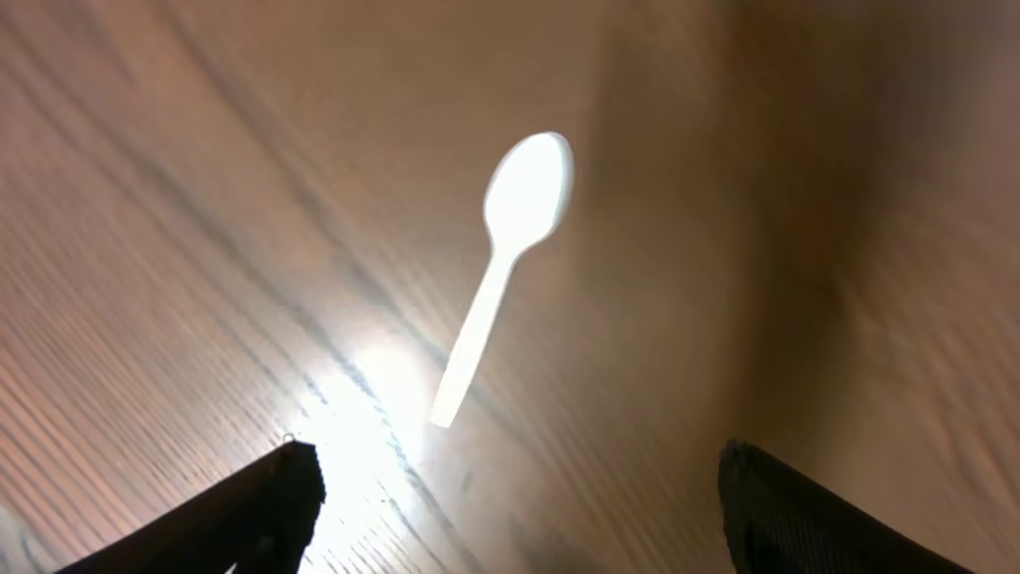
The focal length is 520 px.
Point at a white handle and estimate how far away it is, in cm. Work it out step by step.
Location: (466, 357)
Edge pixels: (440, 424), (503, 257)
Size in pixels = √((503 - 440)² + (424 - 257)²) = 178 px
Physical size ≈ 10.0 cm
Depth = focal length · physical size / size in pixels = 520 · 10.0 / 178 = 29.2 cm
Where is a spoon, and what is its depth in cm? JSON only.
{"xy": [529, 185], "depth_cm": 27.8}
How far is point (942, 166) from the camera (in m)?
0.276
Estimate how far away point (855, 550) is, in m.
0.060
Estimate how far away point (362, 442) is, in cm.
29.4
